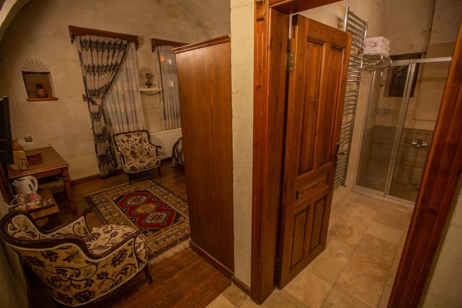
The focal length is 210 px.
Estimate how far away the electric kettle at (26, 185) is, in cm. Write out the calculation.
Edges: (15, 190), (37, 180)
True size: about 29.1 cm
Size in the image = sqrt((37 - 15)^2 + (190 - 180)^2) = 24 px
Depth = focal length * true size / size in the image = 210 * 29.1 / 24 = 254.6 cm
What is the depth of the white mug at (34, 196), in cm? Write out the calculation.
Edges: (28, 200), (40, 197)
True size: about 14.5 cm
Size in the image = sqrt((40 - 28)^2 + (200 - 197)^2) = 12 px
Depth = focal length * true size / size in the image = 210 * 14.5 / 12 = 253.8 cm
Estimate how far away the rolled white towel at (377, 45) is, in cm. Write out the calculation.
Edges: (364, 45), (389, 47)
True size: about 29.1 cm
Size in the image = sqrt((389 - 364)^2 + (47 - 45)^2) = 25 px
Depth = focal length * true size / size in the image = 210 * 29.1 / 25 = 244.4 cm
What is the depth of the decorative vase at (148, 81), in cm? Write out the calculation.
Edges: (149, 72), (148, 88)
True size: about 31.9 cm
Size in the image = sqrt((149 - 148)^2 + (88 - 72)^2) = 16 px
Depth = focal length * true size / size in the image = 210 * 31.9 / 16 = 418.7 cm
